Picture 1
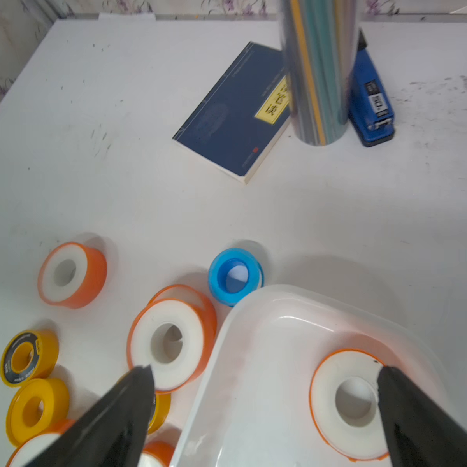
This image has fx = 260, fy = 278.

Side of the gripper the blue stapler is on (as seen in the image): right
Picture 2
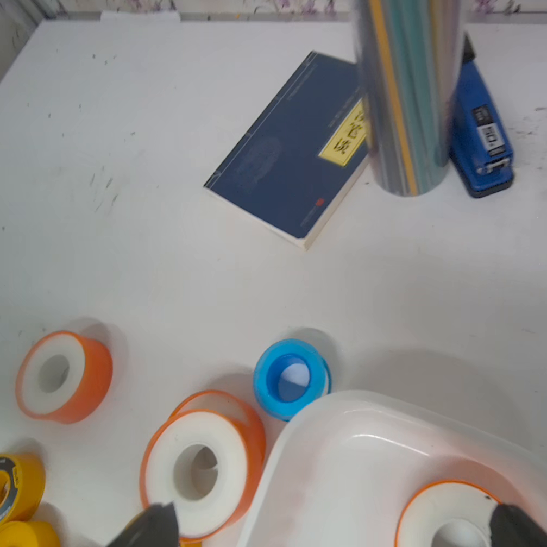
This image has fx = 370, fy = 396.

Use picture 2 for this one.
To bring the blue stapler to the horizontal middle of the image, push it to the left.
